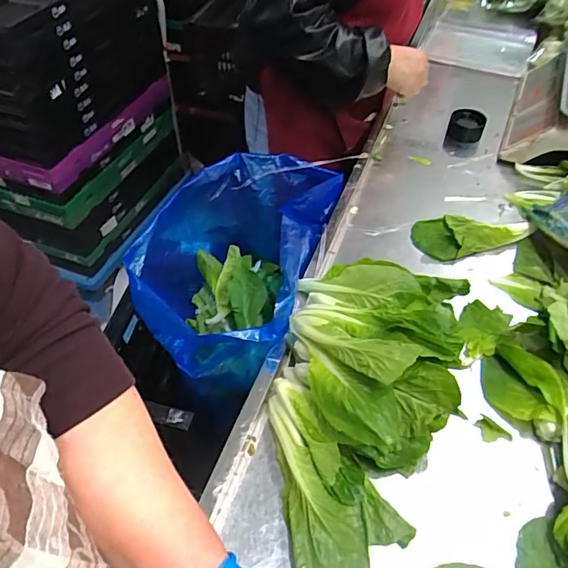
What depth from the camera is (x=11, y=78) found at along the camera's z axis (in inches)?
47.20

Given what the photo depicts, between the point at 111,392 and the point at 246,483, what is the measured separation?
0.282m

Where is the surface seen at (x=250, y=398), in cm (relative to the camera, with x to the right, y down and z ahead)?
(-3.9, 13.4, 57.9)

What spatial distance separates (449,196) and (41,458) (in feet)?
2.568

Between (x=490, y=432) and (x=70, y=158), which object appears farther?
(x=70, y=158)

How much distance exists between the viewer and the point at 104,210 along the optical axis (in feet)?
5.301

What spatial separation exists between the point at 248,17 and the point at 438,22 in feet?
2.175

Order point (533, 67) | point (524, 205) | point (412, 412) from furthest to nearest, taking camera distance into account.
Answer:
1. point (533, 67)
2. point (524, 205)
3. point (412, 412)

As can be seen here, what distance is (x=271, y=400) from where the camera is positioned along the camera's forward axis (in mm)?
577

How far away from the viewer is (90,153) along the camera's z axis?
143.1 centimetres

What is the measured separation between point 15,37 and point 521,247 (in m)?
1.168

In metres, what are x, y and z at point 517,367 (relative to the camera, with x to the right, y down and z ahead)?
(0.282, 0.101, 0.597)

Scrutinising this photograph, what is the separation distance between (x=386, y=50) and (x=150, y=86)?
0.999 m

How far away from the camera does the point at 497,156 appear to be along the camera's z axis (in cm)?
89.4

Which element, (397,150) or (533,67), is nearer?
(397,150)

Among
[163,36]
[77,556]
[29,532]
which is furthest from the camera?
[163,36]

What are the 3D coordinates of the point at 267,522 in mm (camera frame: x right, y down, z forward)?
(-17, 246, 512)

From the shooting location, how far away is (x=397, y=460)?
0.531 m

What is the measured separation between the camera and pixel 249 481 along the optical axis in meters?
0.542

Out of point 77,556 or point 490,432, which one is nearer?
point 77,556

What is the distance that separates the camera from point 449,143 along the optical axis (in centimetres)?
97.3

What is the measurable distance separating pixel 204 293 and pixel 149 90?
1.013 metres

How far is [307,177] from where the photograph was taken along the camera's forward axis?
841mm
